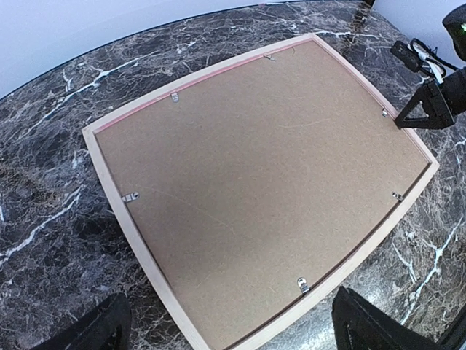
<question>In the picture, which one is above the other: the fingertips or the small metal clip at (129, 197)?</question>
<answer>the small metal clip at (129, 197)</answer>
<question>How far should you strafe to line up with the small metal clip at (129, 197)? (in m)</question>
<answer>0.117 to the left</answer>
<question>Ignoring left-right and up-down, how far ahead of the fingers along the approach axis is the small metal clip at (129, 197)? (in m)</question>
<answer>0.181</answer>
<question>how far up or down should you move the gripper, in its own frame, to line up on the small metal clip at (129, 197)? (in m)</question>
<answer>0.049 down</answer>
